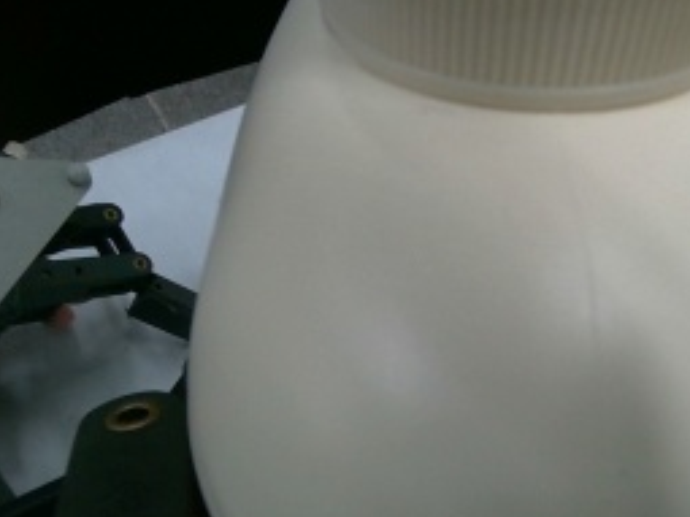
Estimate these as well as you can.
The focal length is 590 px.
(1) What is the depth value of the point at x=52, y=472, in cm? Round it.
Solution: 24
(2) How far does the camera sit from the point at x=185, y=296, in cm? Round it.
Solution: 24
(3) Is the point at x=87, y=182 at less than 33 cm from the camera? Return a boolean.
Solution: True
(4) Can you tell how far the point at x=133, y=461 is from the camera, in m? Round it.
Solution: 0.08
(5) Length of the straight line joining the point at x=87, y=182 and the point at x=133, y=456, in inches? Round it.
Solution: 4
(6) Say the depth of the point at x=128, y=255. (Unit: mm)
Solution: 235
